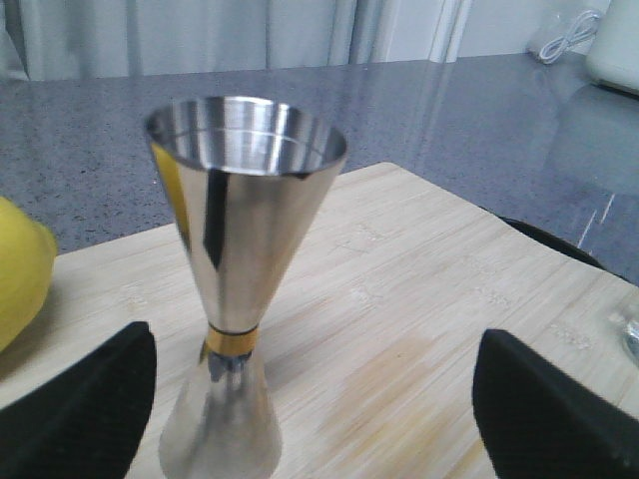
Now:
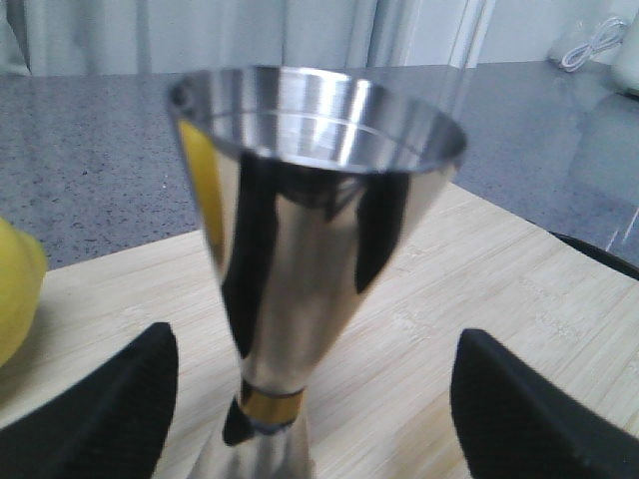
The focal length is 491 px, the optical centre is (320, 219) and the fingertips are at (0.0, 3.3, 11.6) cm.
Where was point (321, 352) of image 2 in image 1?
[264, 304]
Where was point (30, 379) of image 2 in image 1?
[45, 342]
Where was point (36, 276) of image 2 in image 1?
[49, 257]
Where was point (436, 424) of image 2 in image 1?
[378, 373]
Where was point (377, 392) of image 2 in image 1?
[332, 348]
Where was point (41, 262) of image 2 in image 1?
[52, 248]
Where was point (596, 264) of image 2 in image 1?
[536, 245]
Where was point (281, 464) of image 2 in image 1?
[241, 386]
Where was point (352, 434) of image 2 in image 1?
[310, 379]
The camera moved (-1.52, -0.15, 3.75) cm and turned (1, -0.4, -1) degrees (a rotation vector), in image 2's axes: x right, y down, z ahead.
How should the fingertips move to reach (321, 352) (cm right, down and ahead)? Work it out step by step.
Match in image 1: (264, 304)
Lens distortion: small
Corrected for the turn = (264, 304) rotated by (-1, 0.4, 1) degrees = (266, 312)
Disparity in x = 266 - 321 = -55 px
Pixels from centre = 266 - 320 = -54 px
Depth = (focal length * move right - pixels from centre * move ahead) / disparity = (491 * (-1.52) - (-54) * 3.75) / (-55) = (-746.32 - (-202.5)) / (-55) = -543.82 / (-55) = 9.9 cm
Right of the camera = (x - centre x) * depth / focal length = (321 - 320) * 9.9 / 491 = 0.0 cm
Down from the camera = (y - centre y) * depth / focal length = (352 - 219) * 9.9 / 491 = 2.7 cm
Offset = (right, down, depth) - fingertips = (0.0, 2.7, 9.9) - (0.0, 3.3, 11.6) = (0.0, -0.6, -1.7) cm
Between the fingers? maybe
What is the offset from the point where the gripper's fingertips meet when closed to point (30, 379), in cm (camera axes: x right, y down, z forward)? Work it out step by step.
Match in image 1: (45, 342)
Lens distortion: small
Corrected for the turn = (45, 342) rotated by (-1, 0.4, 1) degrees = (46, 346)
Disparity in y = 346 - 379 = -33 px
Pixels from centre = 346 - 219 = 127 px
Depth = (focal length * move down - pixels from centre * move ahead) / disparity = (491 * (-0.15) - 127 * 3.75) / (-33) = (-73.65 - 476.25) / (-33) = -549.9 / (-33) = 16.7 cm
Right of the camera ≈ -9.7 cm
Down from the camera ≈ 5.4 cm
Offset = (right, down, depth) - fingertips = (-9.7, 5.4, 16.7) - (0.0, 3.3, 11.6) = (-9.7, 2.1, 5.1) cm
Between the fingers? no
